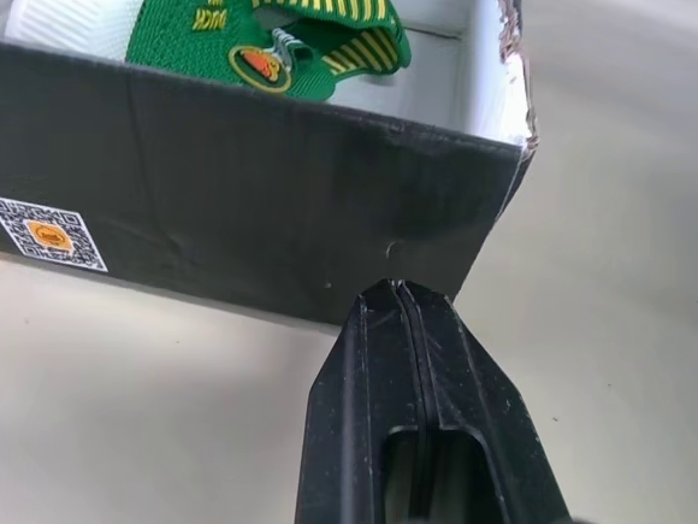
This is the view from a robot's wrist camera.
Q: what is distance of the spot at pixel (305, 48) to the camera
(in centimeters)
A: About 17.0 cm
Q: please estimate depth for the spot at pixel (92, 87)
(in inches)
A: About 3.3 in
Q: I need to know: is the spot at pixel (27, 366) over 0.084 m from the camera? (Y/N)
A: Y
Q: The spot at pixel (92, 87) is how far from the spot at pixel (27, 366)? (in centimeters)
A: About 7.7 cm
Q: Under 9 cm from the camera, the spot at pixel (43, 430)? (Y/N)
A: N
